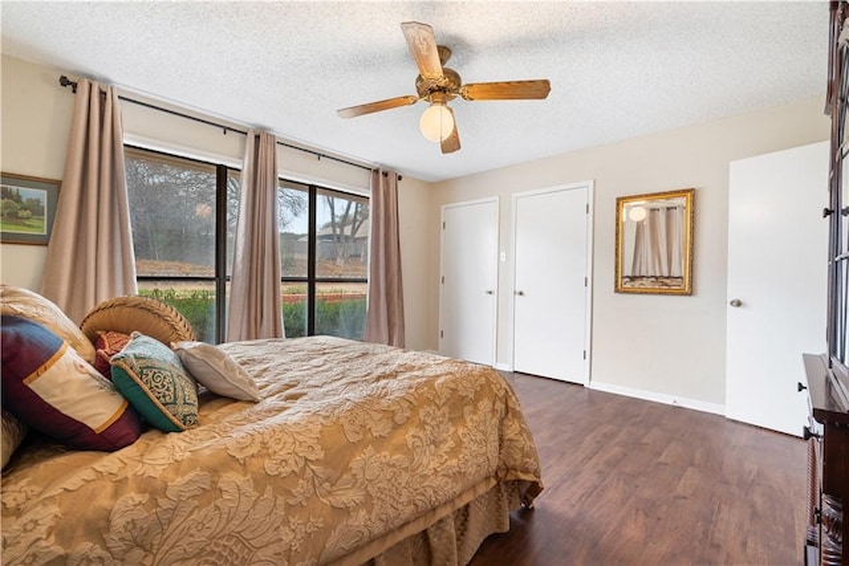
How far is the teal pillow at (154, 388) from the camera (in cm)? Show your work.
Endpoints: (124, 345), (193, 426)
Actual size ≈ 28.9 cm
Size in the image = √((193 - 124)² + (426 - 345)²) = 106 px
Focal length ≈ 380 px
Depth = focal length · actual size / size in the image = 380 · 28.9 / 106 = 103.6 cm
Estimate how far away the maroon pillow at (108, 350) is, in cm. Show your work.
Endpoints: (128, 334), (107, 378)
Actual size ≈ 17.5 cm
Size in the image = √((128 - 107)² + (378 - 334)²) = 49 px
Depth = focal length · actual size / size in the image = 380 · 17.5 / 49 = 135.7 cm
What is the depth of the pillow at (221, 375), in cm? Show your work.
Endpoints: (181, 341), (253, 402)
Actual size ≈ 31.6 cm
Size in the image = √((253 - 181)² + (402 - 341)²) = 94 px
Depth = focal length · actual size / size in the image = 380 · 31.6 / 94 = 127.7 cm
